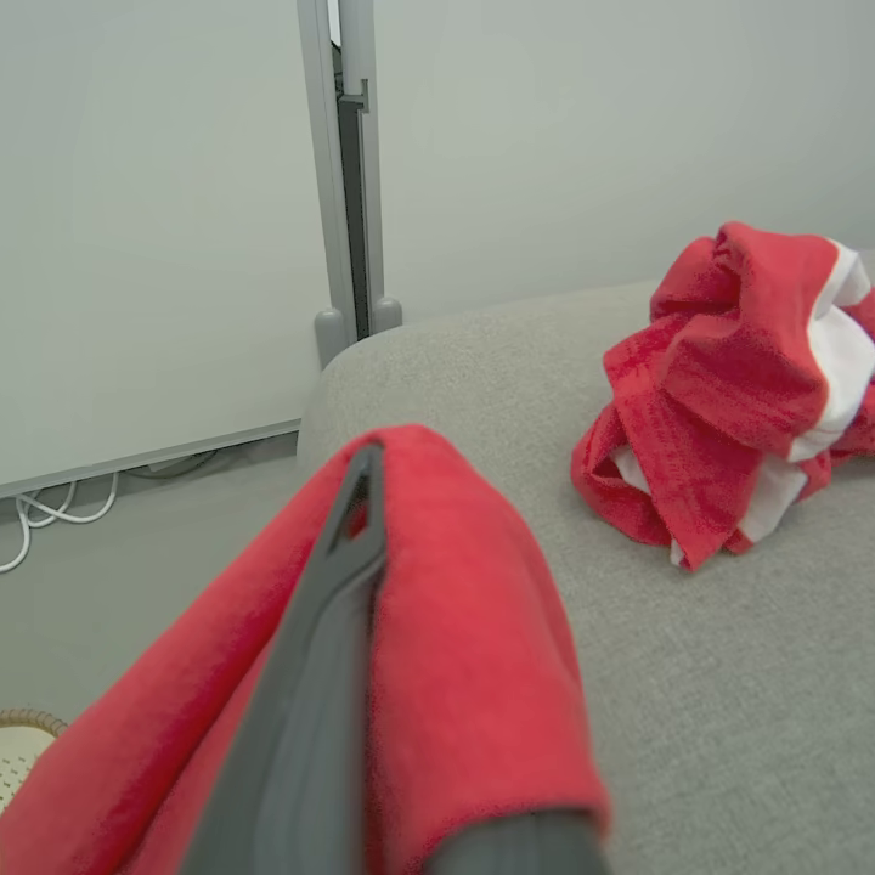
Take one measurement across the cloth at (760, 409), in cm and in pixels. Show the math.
Physical span ~ 14.3 cm
Endpoints: (643, 542), (871, 284)
Apparent span = sqrt((871 - 643)**2 + (542 - 284)**2) = 344 px
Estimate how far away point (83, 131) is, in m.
0.584
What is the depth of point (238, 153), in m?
0.639
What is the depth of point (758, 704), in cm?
21.2
